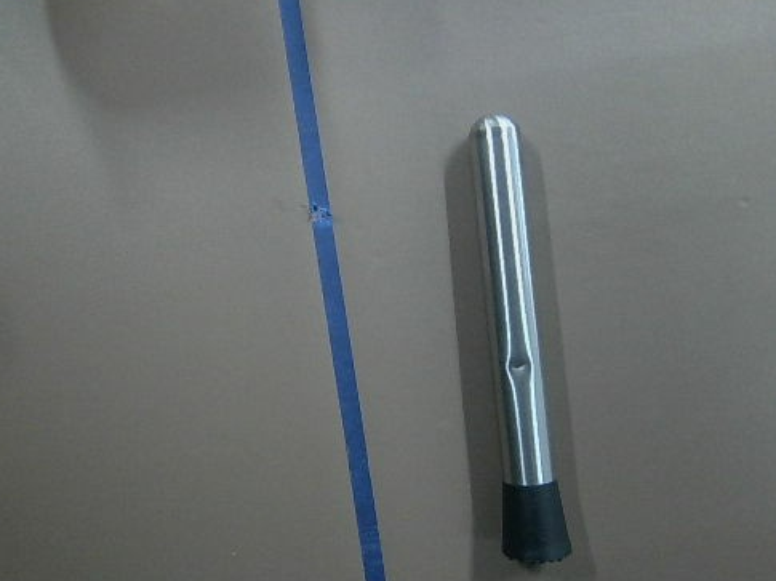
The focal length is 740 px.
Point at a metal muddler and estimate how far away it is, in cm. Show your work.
Location: (536, 538)
Edge pixels: (482, 119), (538, 562)
Span in the image = √((538 − 482)² + (562 − 119)²) = 447 px
Actual span ≈ 20.6 cm
Depth = focal length × actual span / span in the image = 740 × 20.6 / 447 = 34.1 cm
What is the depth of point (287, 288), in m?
0.363
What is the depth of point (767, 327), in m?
0.365
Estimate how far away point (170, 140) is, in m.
0.361
